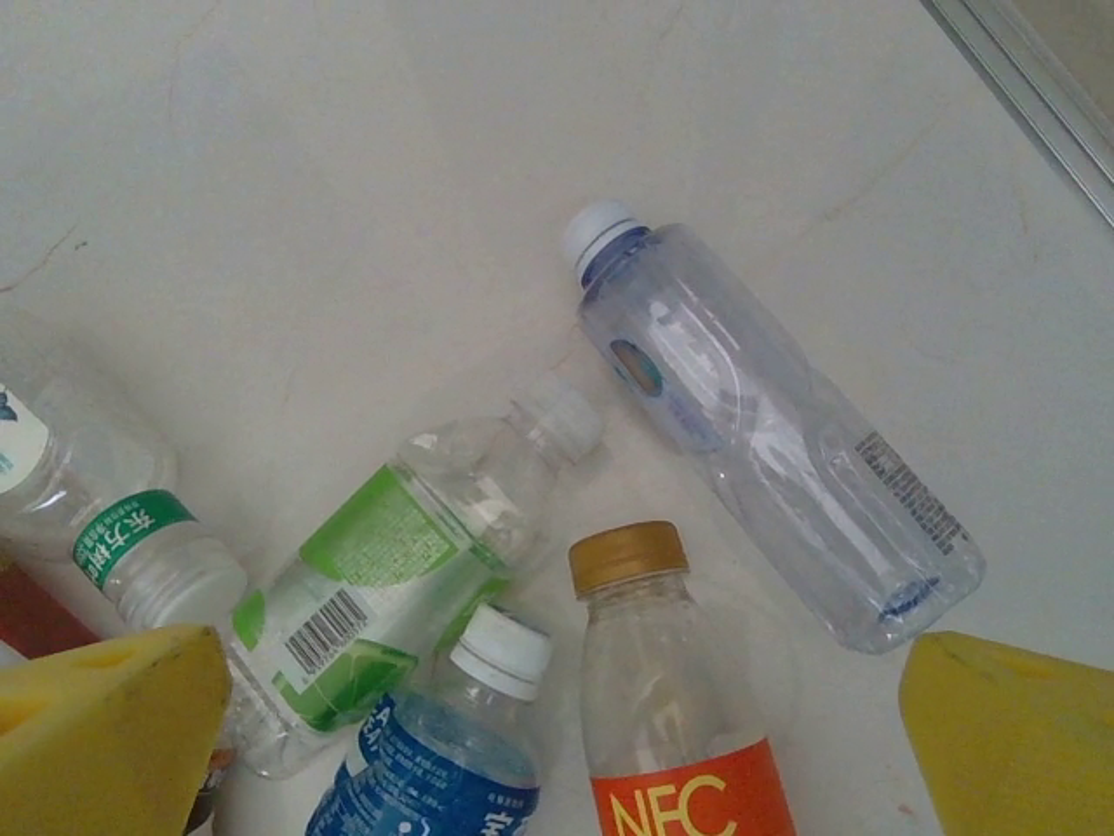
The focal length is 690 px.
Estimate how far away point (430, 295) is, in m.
0.301
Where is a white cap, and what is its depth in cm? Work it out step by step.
Position in the image: (500, 652)
Opposite edges: (465, 631), (542, 674)
Span in pixels = √((542 − 465)² + (674 − 631)²) = 88 px
Physical span ≈ 2.9 cm
Distance from the camera = focal length × physical span ÷ span in pixels = 690 × 2.9 ÷ 88 = 22.7 cm
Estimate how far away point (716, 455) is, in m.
0.232
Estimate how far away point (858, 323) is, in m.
0.275
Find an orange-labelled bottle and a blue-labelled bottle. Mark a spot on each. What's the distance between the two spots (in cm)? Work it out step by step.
Orange-labelled bottle: pixel (679, 753), depth ≈ 19.6 cm
Blue-labelled bottle: pixel (845, 521), depth ≈ 21.0 cm
Difference in the image plane ≈ 8.4 cm
Depth difference = 21.0 − 19.6 = 1.4 cm
Distance = √(difference in the image plane² + depth difference²) = √(8.4² + 1.4²) = 8.5 cm
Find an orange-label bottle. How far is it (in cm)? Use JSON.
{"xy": [728, 793], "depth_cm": 19.0}
